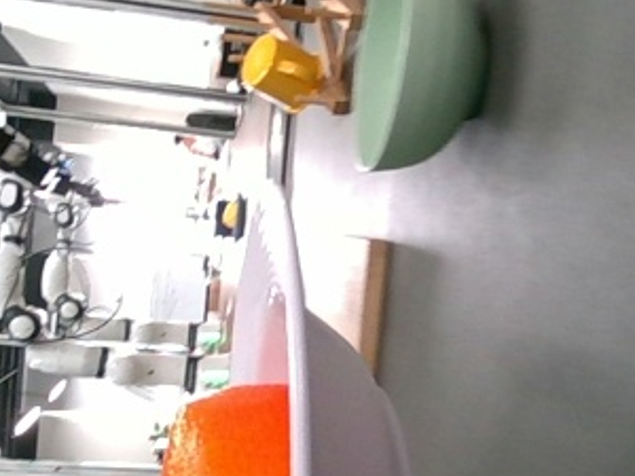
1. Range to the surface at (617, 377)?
The z-distance from the camera to the surface at (617, 377) is 0.290 metres.
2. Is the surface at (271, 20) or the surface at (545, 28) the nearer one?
In this photo, of the surface at (271, 20) and the surface at (545, 28), the one closer to the camera is the surface at (545, 28).
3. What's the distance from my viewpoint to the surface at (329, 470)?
From the viewpoint of this photo, the surface at (329, 470) is 0.164 metres away.
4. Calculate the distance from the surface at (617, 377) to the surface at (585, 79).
The segment joining the surface at (617, 377) and the surface at (585, 79) has a length of 0.131 metres.
